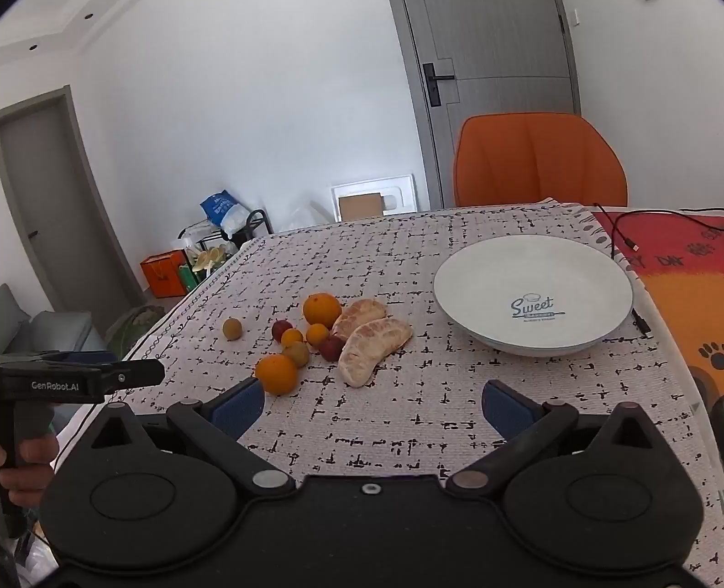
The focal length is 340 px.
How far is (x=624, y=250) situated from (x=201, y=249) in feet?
7.382

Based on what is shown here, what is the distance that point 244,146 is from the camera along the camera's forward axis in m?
1.843

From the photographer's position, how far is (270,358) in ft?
0.987

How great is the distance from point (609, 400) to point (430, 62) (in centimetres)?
170.0

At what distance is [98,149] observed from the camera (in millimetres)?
1947

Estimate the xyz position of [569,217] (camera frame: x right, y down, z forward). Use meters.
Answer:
(0.332, -0.126, 0.467)

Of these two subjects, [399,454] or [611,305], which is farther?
[611,305]

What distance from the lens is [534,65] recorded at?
124.1cm

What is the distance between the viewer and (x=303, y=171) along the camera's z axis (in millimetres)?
1865

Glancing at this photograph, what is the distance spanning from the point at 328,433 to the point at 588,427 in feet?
0.710

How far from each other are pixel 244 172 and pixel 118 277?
4.860 feet

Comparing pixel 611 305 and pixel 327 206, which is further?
pixel 327 206

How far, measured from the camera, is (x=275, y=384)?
11.39 inches

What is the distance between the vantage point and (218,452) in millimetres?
62

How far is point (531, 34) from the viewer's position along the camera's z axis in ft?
3.774

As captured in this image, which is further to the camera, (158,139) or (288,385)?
(158,139)

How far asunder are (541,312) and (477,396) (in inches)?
4.76

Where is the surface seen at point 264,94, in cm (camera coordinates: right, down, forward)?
(-56.1, -113.6, 164.4)

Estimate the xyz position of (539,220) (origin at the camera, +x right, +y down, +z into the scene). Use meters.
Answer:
(0.281, -0.118, 0.479)

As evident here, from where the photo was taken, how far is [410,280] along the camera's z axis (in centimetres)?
41.7

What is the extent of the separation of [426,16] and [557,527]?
6.113 feet

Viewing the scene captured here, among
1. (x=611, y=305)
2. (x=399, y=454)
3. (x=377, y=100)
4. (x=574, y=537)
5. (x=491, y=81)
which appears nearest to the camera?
(x=574, y=537)

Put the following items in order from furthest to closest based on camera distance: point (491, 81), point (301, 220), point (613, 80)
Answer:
point (301, 220)
point (491, 81)
point (613, 80)
